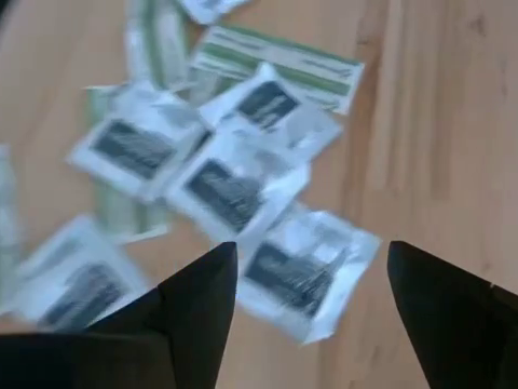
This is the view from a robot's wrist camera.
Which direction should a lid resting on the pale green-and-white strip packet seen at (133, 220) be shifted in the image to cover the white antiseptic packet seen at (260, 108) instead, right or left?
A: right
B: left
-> A: right
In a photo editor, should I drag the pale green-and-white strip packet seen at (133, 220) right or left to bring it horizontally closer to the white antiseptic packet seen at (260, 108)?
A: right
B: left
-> A: right
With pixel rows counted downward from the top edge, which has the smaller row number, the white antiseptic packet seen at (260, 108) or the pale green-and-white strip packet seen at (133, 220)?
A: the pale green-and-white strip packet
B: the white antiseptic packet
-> B: the white antiseptic packet
